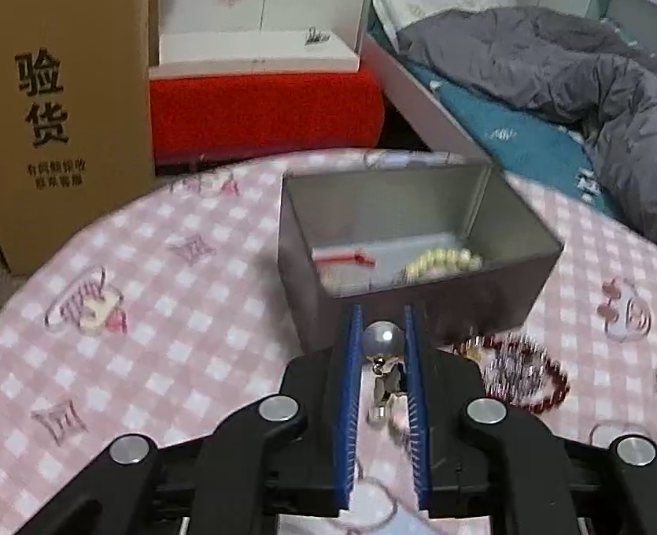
Operator: Who is nearer to the camera, the point at (x=319, y=322) or the point at (x=378, y=228)?
Robot: the point at (x=319, y=322)
Operator: What depth does the camera see the point at (x=284, y=458) at (centimeters)?
Robot: 7.9 centimetres
Operator: If you stretched a string from the point at (x=529, y=82) straight to the point at (x=378, y=228), how long would it be (centimeters)?
Robot: 110.2 centimetres
Operator: Checking: how far is the point at (x=145, y=155) from my camera right now (centimeters)?
Robot: 105.6 centimetres
